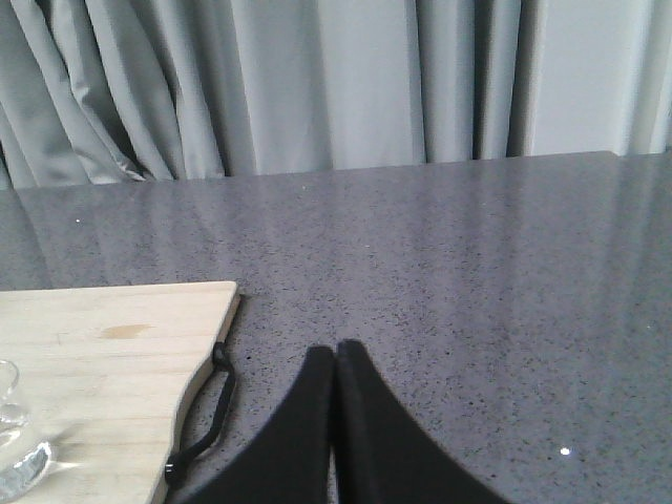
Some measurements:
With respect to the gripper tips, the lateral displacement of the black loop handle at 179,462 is 0.090 m to the left.
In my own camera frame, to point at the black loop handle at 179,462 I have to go down.
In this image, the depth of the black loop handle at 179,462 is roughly 0.293 m.
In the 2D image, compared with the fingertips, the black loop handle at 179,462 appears lower.
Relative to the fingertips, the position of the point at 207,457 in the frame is lower.
